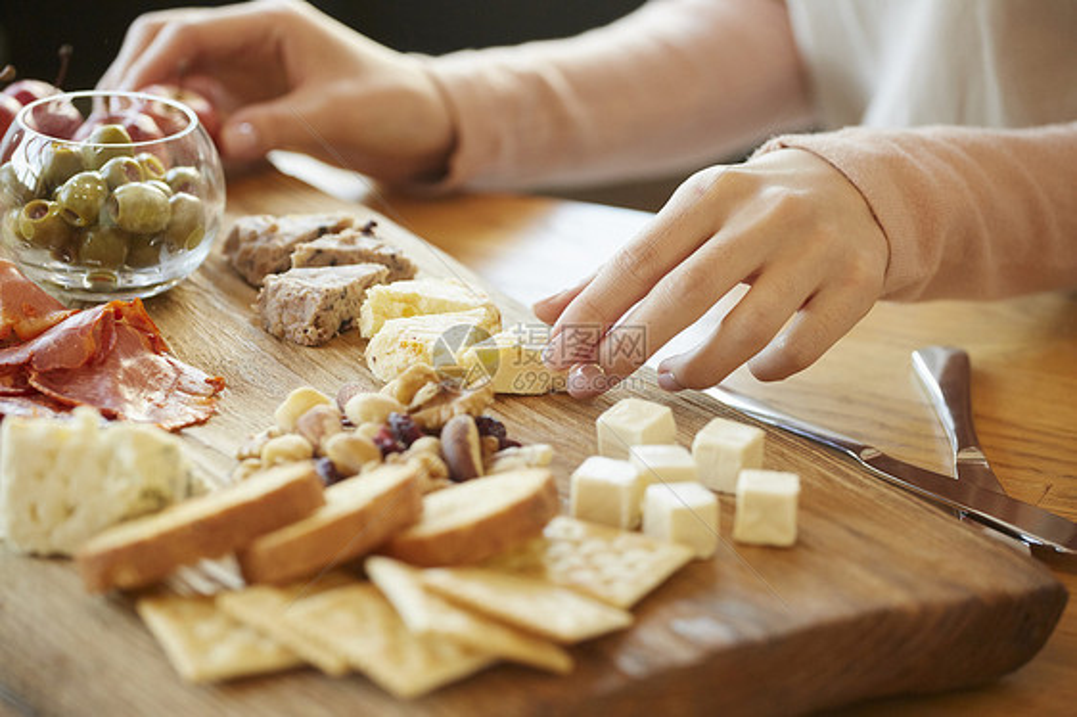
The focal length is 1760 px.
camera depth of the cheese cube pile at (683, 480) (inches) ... 20
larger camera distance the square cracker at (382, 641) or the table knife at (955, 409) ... table knife
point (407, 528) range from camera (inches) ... 19
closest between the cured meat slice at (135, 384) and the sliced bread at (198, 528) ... sliced bread
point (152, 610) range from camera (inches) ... 18
